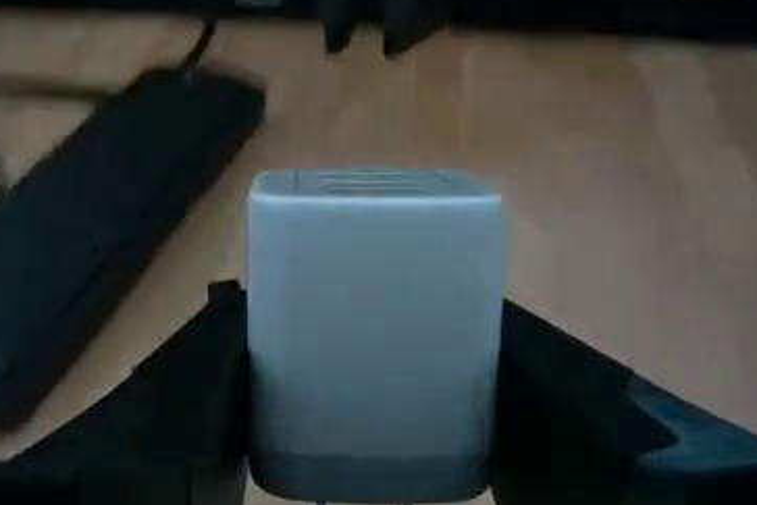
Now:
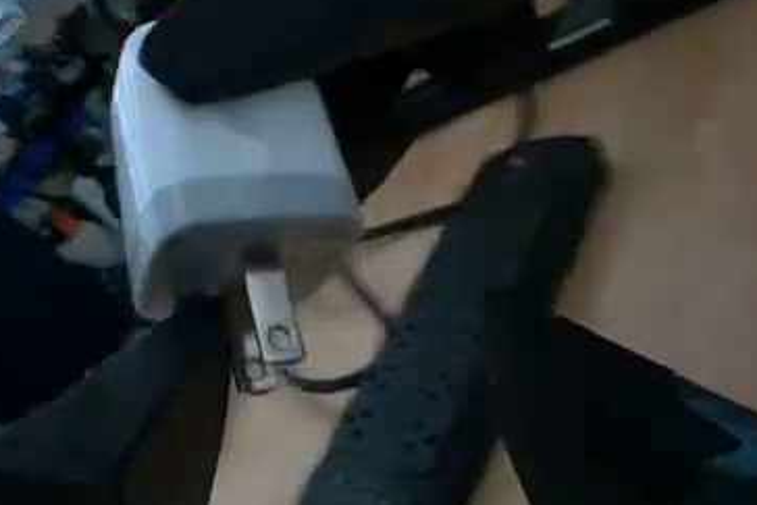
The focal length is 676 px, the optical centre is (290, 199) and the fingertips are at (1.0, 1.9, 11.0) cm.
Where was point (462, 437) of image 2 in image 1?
[83, 302]
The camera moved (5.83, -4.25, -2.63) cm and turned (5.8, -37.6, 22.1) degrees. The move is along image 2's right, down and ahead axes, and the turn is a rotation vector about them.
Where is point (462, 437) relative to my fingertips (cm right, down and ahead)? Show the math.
In image 1: (83, 302)
Lens distortion: small
With the camera's turn undone = (83, 302) rotated by (-5.8, 37.6, -22.1) degrees = (608, 364)
Parallax in x = 608 - 462 = 146 px
Pixels from centre = 608 - 290 = 318 px
Depth = (focal length × move right - pixels from centre × move ahead) / parallax = (676 × 5.83 - 318 × (-2.63)) / 146 = (3941.08 - (-836.34)) / 146 = 4777.42 / 146 = 32.7 cm
Right of the camera = (x - centre x) × depth / focal length = (462 - 290) × 32.7 / 676 = 8.3 cm
Down from the camera = (y - centre y) × depth / focal length = (437 - 199) × 32.7 / 676 = 11.5 cm
Offset = (right, down, depth) - fingertips = (8.3, 11.5, 32.7) - (1.0, 1.9, 11.0) = (7.3, 9.6, 21.7) cm
Between the fingers? no
